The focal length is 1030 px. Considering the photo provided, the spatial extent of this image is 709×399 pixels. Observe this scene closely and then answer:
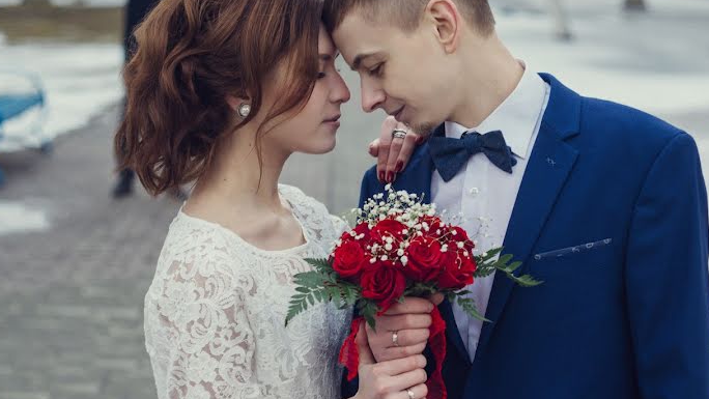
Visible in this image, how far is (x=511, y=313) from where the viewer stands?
8.01 feet

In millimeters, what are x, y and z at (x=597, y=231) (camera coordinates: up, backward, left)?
(-75, -2388, -568)

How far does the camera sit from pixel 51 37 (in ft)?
69.2

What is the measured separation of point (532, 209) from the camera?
7.91ft

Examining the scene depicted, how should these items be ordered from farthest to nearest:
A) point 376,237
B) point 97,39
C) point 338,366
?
point 97,39
point 338,366
point 376,237

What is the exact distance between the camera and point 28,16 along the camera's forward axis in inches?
958

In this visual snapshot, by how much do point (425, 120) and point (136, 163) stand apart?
30.3 inches

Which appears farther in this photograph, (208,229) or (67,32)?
(67,32)

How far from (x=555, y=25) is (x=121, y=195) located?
1269 cm

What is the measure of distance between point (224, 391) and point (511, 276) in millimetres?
727

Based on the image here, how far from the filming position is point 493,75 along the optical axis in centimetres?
265

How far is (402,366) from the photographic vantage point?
229 cm

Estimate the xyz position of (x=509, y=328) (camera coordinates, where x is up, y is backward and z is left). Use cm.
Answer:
(-31, -245, -37)

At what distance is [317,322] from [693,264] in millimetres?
950

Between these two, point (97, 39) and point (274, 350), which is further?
point (97, 39)

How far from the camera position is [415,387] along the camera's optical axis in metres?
2.32

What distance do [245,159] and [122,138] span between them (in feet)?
1.20

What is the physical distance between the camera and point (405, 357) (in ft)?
7.51

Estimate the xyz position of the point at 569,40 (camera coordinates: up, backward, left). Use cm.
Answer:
(305, -1973, -414)

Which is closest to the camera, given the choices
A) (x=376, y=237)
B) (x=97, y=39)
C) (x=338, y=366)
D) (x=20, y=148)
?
(x=376, y=237)

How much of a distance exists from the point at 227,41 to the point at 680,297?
1.23m

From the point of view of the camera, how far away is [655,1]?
28690 millimetres

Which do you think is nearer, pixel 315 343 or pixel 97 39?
pixel 315 343
